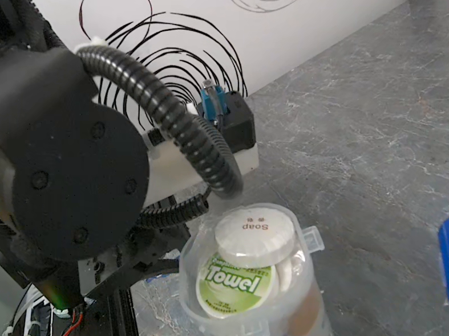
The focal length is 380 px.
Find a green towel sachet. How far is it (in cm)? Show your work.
Position in the image: (232, 285)
Edges: (199, 280), (265, 297)
Size in the image = √((265 - 199)² + (297 - 280)²) = 68 px
Real size ≈ 3.8 cm
Depth = focal length × real size / size in the image = 380 × 3.8 / 68 = 21.2 cm
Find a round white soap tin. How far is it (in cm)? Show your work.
Position in the image: (255, 228)
Edges: (217, 245), (299, 227)
Size in the image = √((299 - 217)² + (245 - 227)²) = 84 px
Real size ≈ 4.6 cm
Depth = focal length × real size / size in the image = 380 × 4.6 / 84 = 20.8 cm
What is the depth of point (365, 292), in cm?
32.1
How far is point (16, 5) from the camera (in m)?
0.183
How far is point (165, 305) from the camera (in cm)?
40.1
